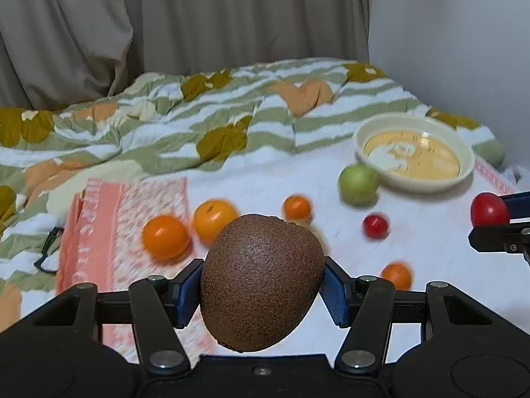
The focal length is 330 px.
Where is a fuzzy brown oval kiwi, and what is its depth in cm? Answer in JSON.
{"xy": [261, 282], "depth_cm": 12.0}
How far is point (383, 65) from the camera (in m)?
1.397
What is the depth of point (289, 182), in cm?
47.5
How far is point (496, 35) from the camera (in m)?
0.730
